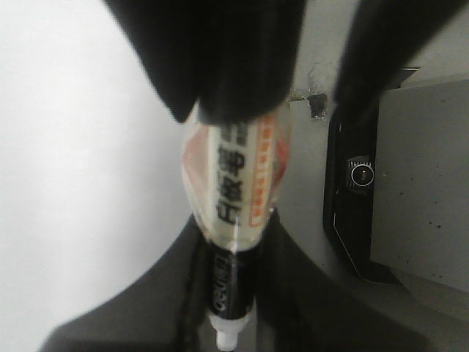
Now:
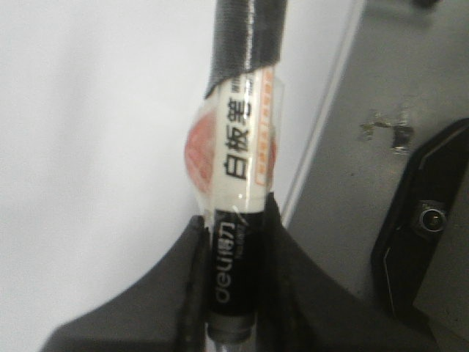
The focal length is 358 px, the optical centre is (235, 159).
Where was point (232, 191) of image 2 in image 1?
moved
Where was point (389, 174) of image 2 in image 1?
[317, 143]
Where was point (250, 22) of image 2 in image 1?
moved
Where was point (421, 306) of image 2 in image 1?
[376, 259]
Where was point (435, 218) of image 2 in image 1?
[364, 172]
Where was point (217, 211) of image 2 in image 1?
moved
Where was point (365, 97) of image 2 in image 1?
hidden
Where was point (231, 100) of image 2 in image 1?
moved
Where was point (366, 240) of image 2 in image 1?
[315, 211]
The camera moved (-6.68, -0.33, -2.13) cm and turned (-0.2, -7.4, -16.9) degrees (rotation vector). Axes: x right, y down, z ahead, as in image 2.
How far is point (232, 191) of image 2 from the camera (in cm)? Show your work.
Match in image 1: it moved, so can't triangulate
Estimated depth ~ 10.4 cm
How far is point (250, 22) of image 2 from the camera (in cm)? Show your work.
Match in image 1: it moved, so can't triangulate
Estimated depth ~ 10.5 cm
